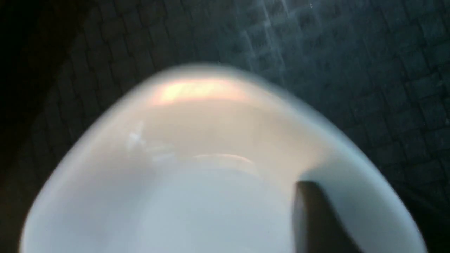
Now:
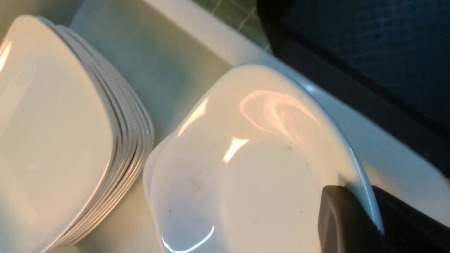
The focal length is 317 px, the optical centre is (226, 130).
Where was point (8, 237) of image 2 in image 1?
out of view
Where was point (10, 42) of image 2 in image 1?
out of view
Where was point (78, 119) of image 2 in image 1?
out of view
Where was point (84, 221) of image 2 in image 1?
out of view
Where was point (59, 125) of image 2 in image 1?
out of view
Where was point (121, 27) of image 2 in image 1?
out of view
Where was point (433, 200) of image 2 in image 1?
out of view
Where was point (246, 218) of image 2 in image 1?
out of view
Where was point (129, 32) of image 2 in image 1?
out of view
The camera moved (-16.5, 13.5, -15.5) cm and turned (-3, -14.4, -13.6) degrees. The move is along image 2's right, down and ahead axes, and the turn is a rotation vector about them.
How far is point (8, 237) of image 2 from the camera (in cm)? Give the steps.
Match in image 1: out of view, so can't triangulate
Depth: about 38.9 cm
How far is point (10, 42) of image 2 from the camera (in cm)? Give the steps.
Match in image 1: out of view, so can't triangulate
Depth: about 40.3 cm
